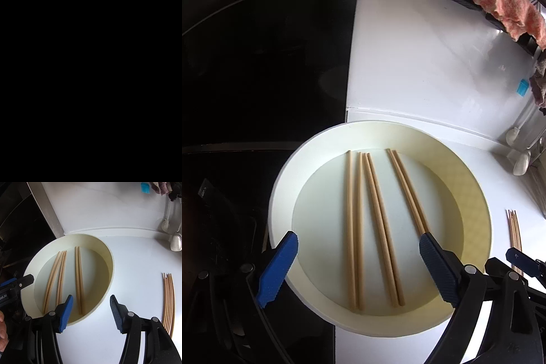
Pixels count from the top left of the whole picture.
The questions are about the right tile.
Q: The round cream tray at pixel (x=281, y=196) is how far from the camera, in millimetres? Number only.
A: 183
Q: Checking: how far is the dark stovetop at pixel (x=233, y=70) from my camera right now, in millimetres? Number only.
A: 165
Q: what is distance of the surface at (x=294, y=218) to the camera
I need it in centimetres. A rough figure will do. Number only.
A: 21
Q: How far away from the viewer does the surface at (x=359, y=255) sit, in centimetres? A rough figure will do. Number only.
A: 20
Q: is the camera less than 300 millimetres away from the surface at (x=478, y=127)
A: no
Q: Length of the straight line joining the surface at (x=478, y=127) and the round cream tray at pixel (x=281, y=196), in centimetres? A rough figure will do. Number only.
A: 47
